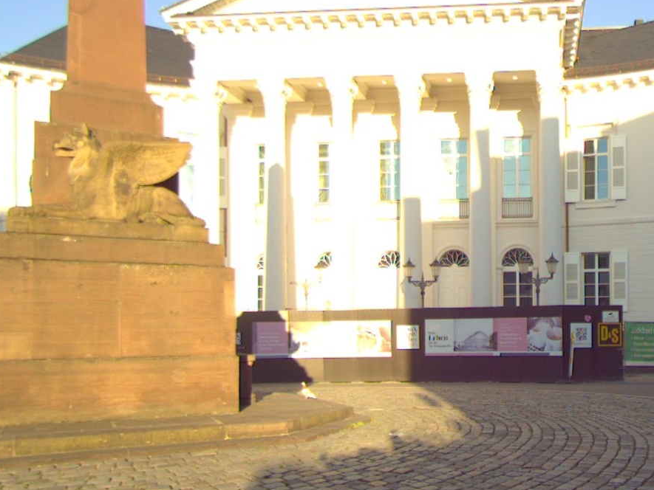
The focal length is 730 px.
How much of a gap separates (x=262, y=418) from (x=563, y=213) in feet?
90.2

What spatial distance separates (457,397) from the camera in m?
12.9

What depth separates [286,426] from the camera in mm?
8756

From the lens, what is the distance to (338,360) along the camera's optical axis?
87.3ft

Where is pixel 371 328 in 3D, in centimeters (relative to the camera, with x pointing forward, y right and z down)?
(2631, 160, 287)

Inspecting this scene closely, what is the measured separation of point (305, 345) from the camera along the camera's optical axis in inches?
1058

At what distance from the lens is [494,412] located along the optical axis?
1058 centimetres

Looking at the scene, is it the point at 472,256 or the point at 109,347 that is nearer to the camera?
the point at 109,347

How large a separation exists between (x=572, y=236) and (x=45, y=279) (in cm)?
2784

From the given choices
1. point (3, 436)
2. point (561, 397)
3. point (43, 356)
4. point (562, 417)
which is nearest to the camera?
point (3, 436)

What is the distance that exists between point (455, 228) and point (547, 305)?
36.0 ft

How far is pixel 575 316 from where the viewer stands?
23.3 meters

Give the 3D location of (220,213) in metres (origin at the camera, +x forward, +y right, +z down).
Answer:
(37.95, -5.01, -1.42)

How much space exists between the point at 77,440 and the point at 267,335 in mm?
18994

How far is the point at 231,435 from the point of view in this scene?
27.4ft

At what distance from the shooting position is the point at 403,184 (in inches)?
1228

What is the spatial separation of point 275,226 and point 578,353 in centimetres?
1469

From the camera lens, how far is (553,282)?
1140 inches

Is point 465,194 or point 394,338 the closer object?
point 394,338

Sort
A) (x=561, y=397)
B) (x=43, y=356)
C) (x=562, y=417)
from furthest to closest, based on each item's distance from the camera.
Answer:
(x=561, y=397), (x=562, y=417), (x=43, y=356)

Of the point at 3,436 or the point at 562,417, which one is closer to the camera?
the point at 3,436

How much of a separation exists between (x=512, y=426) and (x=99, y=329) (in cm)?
524

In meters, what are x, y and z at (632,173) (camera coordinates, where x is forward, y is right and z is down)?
(31.86, 13.92, -3.27)
